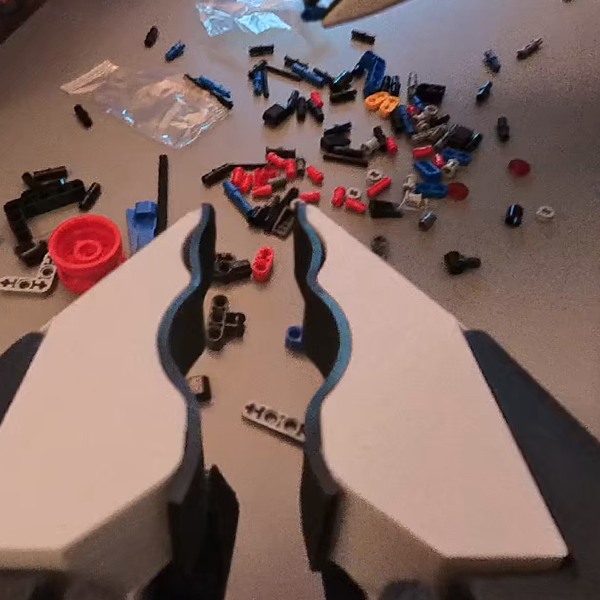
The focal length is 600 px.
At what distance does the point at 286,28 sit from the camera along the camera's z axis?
391 mm

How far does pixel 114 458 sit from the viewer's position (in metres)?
0.073

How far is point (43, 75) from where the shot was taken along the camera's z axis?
346 millimetres

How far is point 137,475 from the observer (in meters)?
0.071

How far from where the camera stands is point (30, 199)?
0.277m

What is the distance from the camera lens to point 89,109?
1.081 feet

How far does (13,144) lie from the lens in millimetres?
308

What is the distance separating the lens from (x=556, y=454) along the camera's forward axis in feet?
0.255
